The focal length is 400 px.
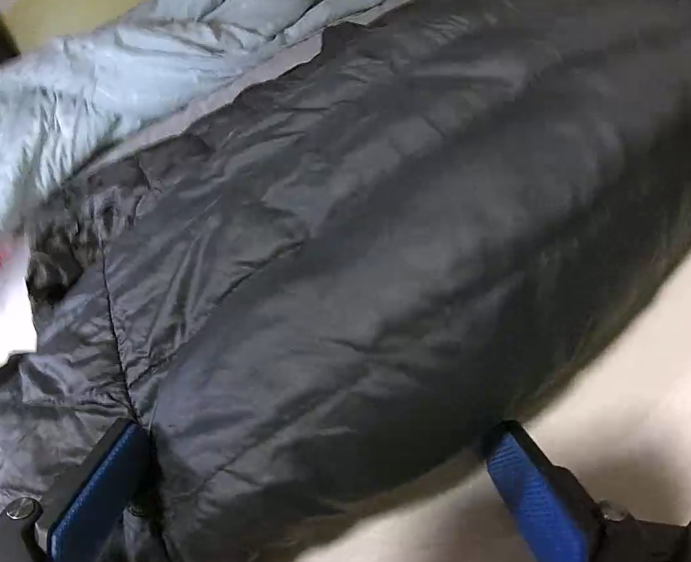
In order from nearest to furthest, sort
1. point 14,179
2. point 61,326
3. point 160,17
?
point 61,326 → point 14,179 → point 160,17

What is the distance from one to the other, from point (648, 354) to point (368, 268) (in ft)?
0.376

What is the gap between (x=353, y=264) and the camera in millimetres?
96

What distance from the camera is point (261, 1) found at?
626mm

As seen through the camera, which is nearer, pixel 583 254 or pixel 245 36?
pixel 583 254

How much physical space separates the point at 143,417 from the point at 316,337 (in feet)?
0.204

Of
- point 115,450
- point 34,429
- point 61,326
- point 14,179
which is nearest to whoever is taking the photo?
point 115,450

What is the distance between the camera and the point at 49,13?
2.237 feet

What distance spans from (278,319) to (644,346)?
13.3 cm

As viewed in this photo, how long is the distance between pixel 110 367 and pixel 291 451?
0.078 metres

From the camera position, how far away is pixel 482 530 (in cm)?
10.0

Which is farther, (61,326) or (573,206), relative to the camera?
(61,326)

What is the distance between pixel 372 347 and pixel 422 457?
3.4cm

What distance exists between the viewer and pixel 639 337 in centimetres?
12.2

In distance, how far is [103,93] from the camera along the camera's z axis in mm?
594

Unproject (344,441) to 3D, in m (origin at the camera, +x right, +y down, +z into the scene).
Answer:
(0.000, 0.036, 0.085)

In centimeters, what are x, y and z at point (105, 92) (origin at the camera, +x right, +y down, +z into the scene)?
(-44.0, -36.6, 59.3)

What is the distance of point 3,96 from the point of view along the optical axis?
531mm

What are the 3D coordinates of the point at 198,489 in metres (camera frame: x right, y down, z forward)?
(-0.036, 0.052, 0.085)

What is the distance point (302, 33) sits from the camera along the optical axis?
64.6cm

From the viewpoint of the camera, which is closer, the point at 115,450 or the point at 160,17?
the point at 115,450

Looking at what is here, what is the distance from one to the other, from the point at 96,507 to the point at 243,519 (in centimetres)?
3.6

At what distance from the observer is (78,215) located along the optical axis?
0.217 metres
